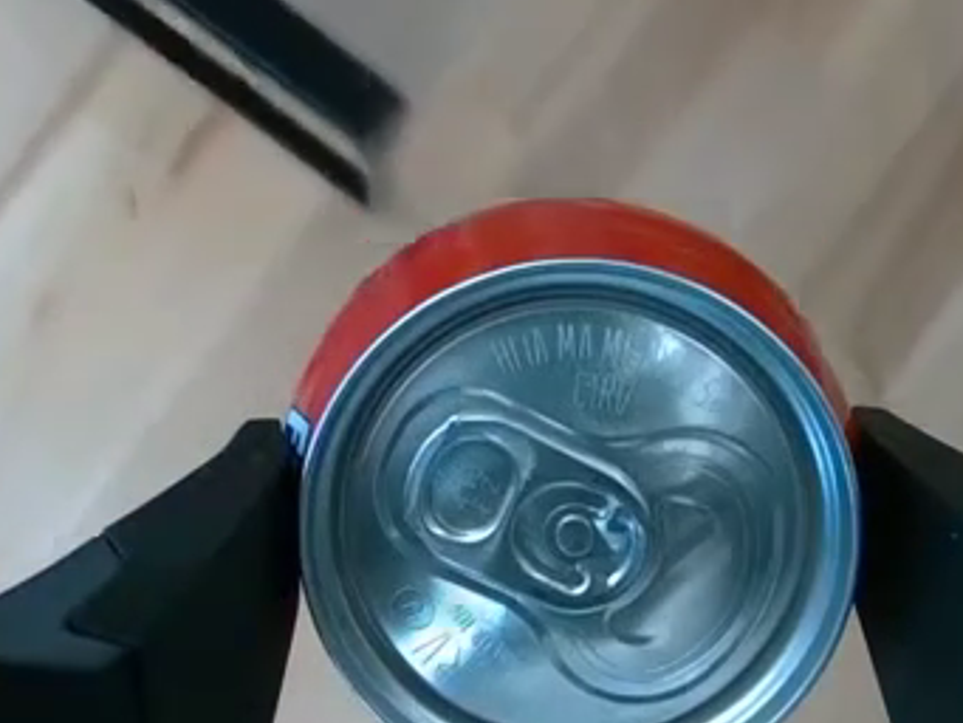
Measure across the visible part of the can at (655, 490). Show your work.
Actual size ≈ 5.5 cm
Edges: (303, 523), (852, 473)
Size in the image = √((852 − 303)² + (523 − 473)²) = 551 px
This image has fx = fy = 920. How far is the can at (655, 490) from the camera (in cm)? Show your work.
Distance = focal length × actual size ÷ size in the image = 920 × 5.5 ÷ 551 = 9.2 cm
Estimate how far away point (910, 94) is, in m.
0.361
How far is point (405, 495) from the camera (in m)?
0.095
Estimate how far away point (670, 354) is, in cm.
9.1
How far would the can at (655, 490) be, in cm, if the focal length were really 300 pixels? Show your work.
Distance = focal length × actual size ÷ size in the image = 300 × 5.5 ÷ 551 = 3.0 cm
